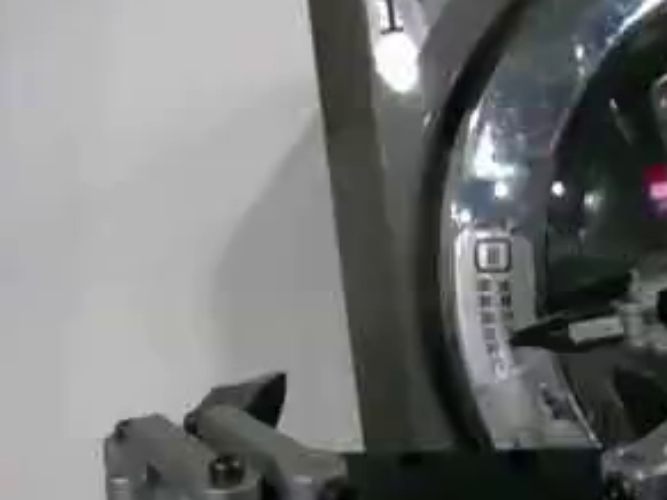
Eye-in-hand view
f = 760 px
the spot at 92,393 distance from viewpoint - 123.9 centimeters
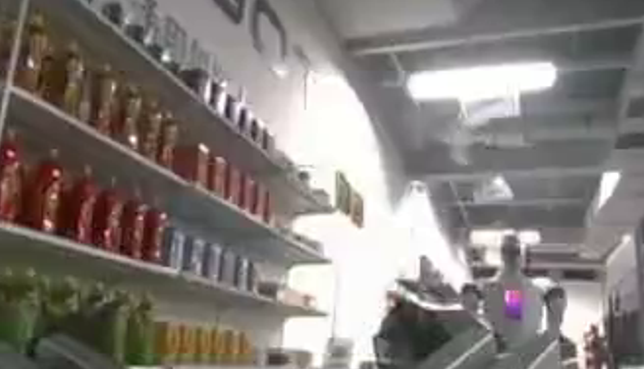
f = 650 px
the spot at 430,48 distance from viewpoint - 647.5 centimeters
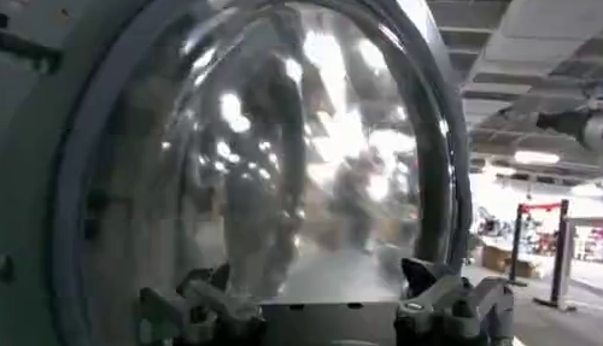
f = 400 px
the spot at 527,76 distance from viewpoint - 676.3 centimeters
